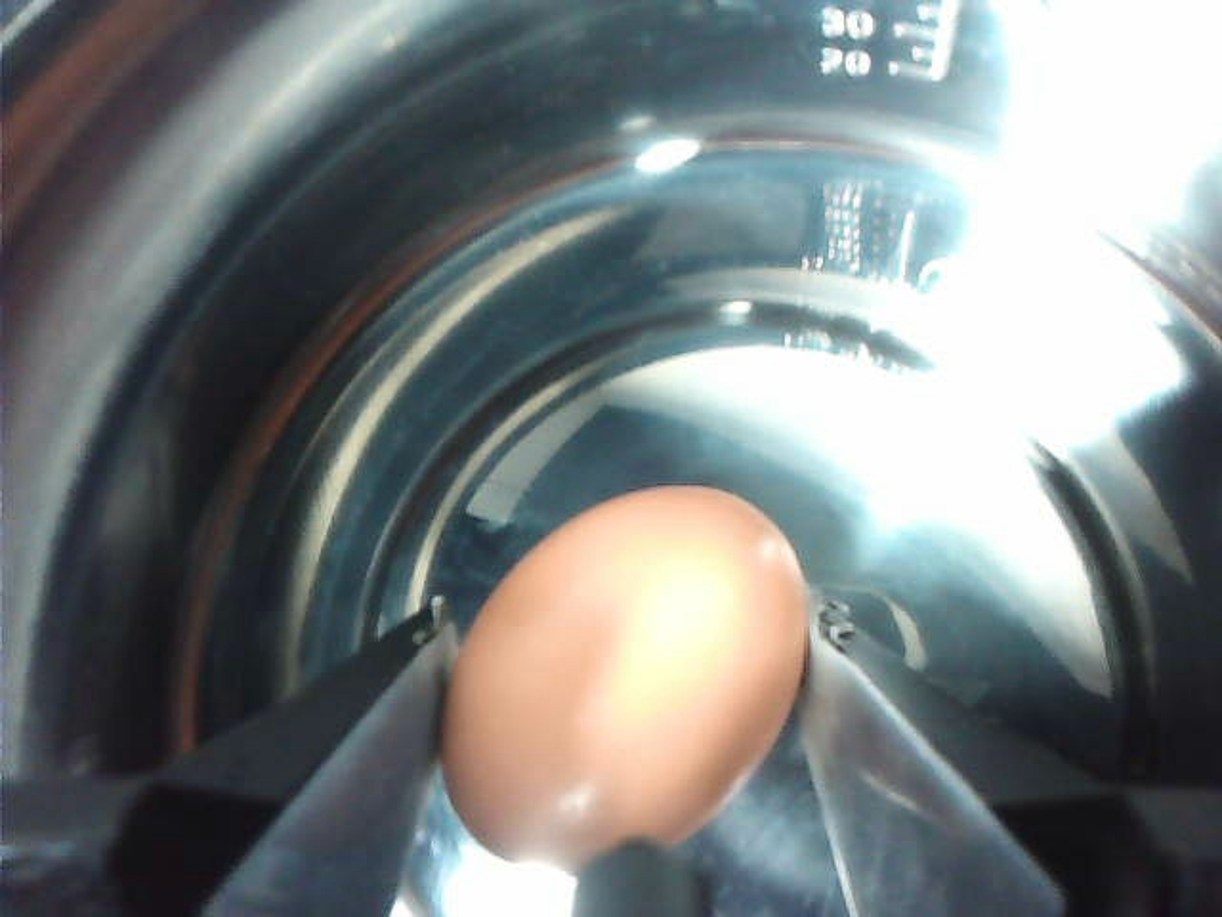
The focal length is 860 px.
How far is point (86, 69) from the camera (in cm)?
10.6
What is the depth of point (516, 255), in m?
0.164
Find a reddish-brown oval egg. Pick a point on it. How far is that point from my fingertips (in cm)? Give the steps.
Where the fingertips would meet: at (625, 622), depth ~ 13.4 cm
Reddish-brown oval egg: at (629, 669), depth ~ 10.3 cm
Ahead = object depth - fingertip depth = 10.3 - 13.4 = -3.1 cm
Right of the fingertips ~ 0.0 cm
Down from the fingertips ~ 0.0 cm
Total distance = sqrt(ahead**2 + right**2 + down**2) = sqrt((-3.1)**2 + 0.0**2 + 0.0**2) = 3.1 cm
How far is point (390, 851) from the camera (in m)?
0.100
